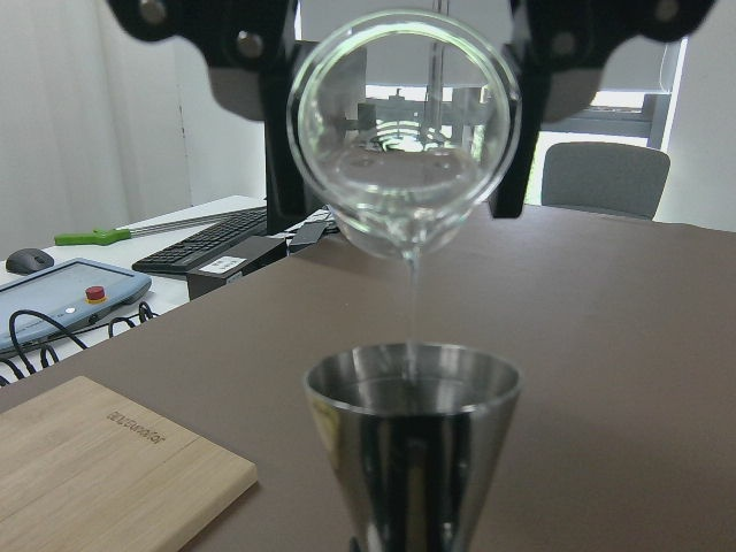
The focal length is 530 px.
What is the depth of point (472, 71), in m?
0.115
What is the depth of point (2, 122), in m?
2.236
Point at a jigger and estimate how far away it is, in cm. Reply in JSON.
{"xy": [412, 416], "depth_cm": 9.8}
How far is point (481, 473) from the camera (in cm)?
10.7
